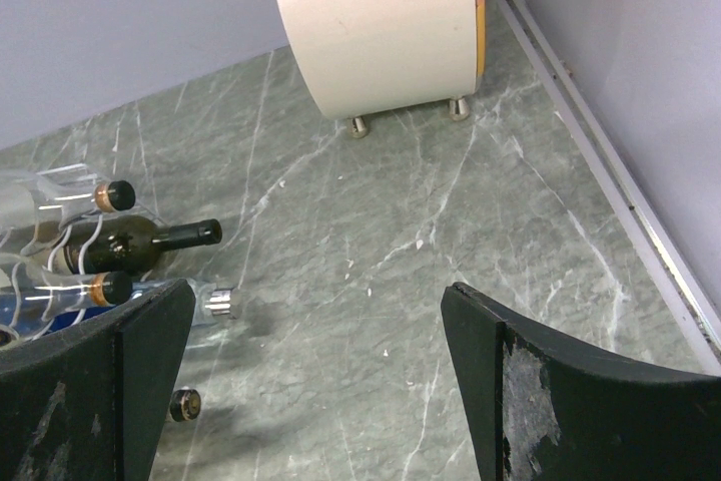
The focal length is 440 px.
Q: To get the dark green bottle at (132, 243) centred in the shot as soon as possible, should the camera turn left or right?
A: left
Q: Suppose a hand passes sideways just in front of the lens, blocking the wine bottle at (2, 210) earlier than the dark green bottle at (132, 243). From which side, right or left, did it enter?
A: left
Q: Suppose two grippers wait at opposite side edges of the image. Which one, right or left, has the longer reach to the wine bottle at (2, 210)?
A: right
